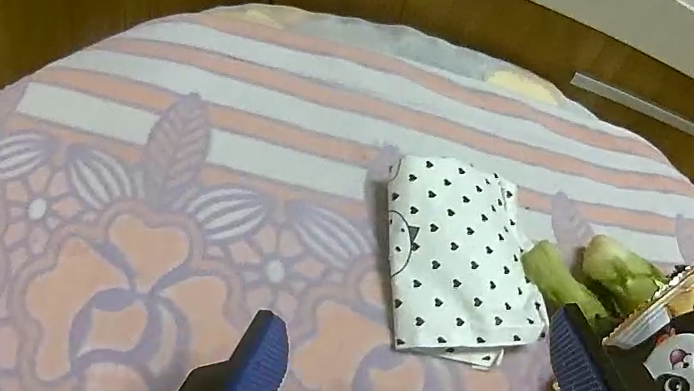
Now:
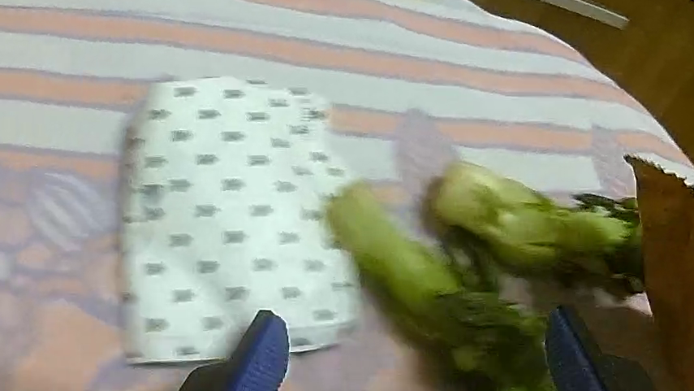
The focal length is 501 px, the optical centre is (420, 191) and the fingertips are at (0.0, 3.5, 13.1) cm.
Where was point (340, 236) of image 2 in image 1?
[531, 276]
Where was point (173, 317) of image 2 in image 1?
[433, 317]
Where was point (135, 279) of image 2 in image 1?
[402, 289]
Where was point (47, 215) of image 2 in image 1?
[315, 237]
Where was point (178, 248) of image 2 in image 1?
[434, 270]
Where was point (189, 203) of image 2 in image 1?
[439, 241]
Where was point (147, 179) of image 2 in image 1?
[409, 222]
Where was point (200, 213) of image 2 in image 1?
[447, 248]
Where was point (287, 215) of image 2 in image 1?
[503, 256]
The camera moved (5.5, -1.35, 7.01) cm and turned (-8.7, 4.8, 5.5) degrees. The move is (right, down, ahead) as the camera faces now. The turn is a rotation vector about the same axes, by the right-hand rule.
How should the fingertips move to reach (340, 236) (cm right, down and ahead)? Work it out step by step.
Match in image 1: (531, 276)
Lens distortion: small
With the camera's turn undone = (531, 276) rotated by (8.7, -4.8, -5.5) degrees = (490, 190)
Disparity in x = 490 - 340 = 150 px
Pixels from centre = 490 - 420 = 70 px
Depth = (focal length × move right - pixels from centre × move ahead) / disparity = (501 × 5.5 - 70 × 7.01) / 150 = (2755.5 - 490.7) / 150 = 2264.8 / 150 = 15.1 cm
Right of the camera = (x - centre x) × depth / focal length = (340 - 420) × 15.1 / 501 = -2.4 cm
Down from the camera = (y - centre y) × depth / focal length = (236 - 191) × 15.1 / 501 = 1.4 cm
From the fingertips = (right, down, depth) - fingertips = (-2.4, 1.4, 15.1) - (0.0, 3.5, 13.1) = (-2.4, -2.1, 2.0) cm
Between the fingers? no
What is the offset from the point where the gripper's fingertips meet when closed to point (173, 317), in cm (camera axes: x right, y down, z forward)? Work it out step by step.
Match in image 1: (433, 317)
Lens distortion: too large to triangulate
Depth ≈ 11.4 cm
Right of the camera ≈ -6.3 cm
Down from the camera ≈ 3.2 cm
From the fingertips = (right, down, depth) - fingertips = (-6.3, 3.2, 11.4) - (0.0, 3.5, 13.1) = (-6.3, -0.3, -1.7) cm
Between the fingers? no
